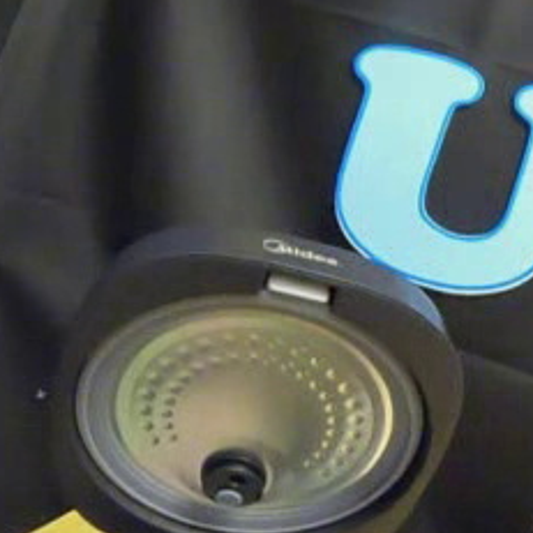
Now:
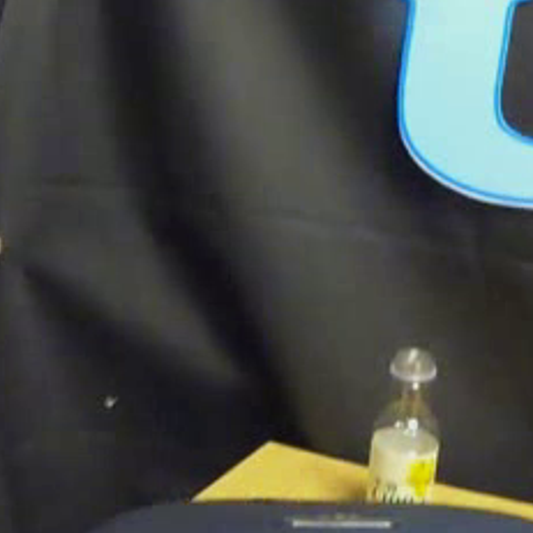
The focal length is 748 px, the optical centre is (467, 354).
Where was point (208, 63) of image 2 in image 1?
[182, 112]
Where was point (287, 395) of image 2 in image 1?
hidden
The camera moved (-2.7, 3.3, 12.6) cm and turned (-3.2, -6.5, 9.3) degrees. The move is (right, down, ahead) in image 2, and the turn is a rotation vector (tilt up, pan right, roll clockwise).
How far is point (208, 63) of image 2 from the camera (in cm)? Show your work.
Same point in image 1: (182, 112)
Lens distortion: too large to triangulate
Depth by eye ≈ 77.0 cm
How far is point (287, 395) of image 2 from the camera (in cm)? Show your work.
Same point in image 1: hidden, so can't triangulate
Depth by eye ≈ 85.7 cm
